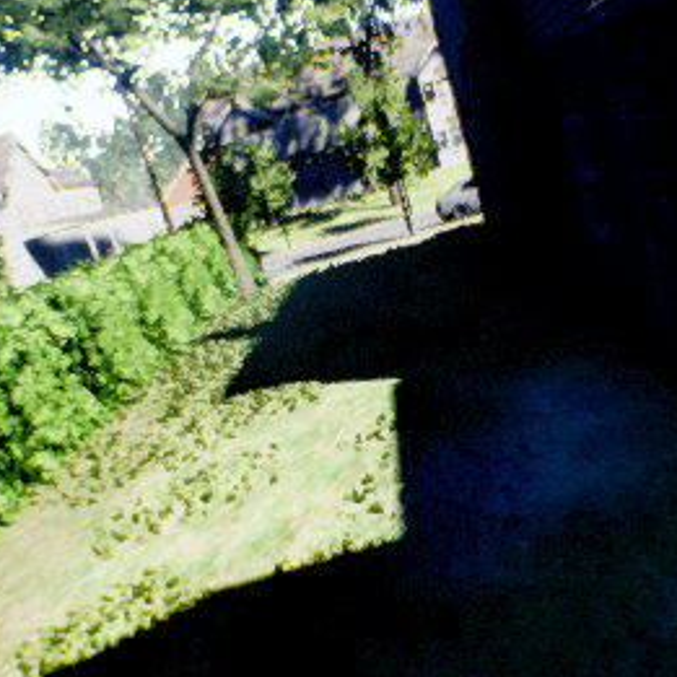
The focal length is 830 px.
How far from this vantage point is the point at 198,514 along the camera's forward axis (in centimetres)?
852

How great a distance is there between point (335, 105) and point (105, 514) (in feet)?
182

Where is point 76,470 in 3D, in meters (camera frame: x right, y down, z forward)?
(-3.57, 1.85, 11.65)

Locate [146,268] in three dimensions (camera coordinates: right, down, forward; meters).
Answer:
(-4.39, -1.57, 19.73)

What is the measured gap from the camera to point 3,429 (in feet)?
36.0

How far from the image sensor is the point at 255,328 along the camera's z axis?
18732 mm

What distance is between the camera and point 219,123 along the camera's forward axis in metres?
60.6

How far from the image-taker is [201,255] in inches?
943

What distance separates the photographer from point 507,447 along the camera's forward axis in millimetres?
7478

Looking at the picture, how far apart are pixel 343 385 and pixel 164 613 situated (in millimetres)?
5501

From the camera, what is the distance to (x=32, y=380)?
12.4m

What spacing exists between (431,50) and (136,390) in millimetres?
49856

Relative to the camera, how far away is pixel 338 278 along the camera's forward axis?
2314cm

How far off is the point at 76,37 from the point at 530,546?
965 inches

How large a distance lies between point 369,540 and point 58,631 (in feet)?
8.65

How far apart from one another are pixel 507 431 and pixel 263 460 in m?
3.05

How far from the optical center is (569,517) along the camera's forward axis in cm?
587

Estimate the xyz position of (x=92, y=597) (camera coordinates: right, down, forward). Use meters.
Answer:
(-2.14, 2.29, 7.36)
